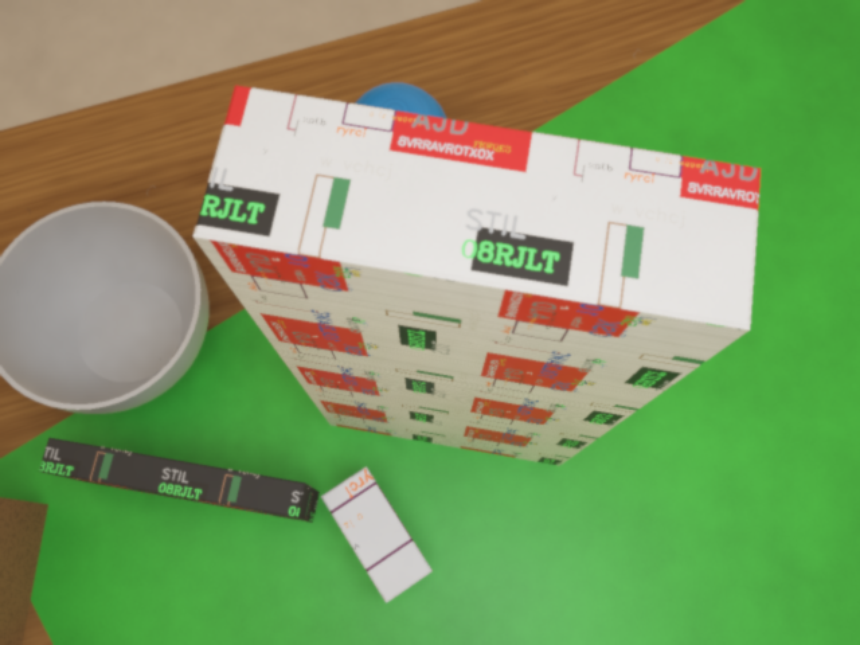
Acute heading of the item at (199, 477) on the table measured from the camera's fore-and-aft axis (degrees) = 81 degrees
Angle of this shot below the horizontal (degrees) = 74 degrees
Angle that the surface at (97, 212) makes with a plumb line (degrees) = 3 degrees
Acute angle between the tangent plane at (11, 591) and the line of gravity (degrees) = 0 degrees
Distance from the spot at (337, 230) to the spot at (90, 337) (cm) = 30 centimetres
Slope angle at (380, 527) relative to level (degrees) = 0 degrees
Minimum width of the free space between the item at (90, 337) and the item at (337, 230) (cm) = 6 centimetres
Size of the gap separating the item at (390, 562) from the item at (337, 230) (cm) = 2 centimetres
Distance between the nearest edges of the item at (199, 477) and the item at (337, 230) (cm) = 3 centimetres
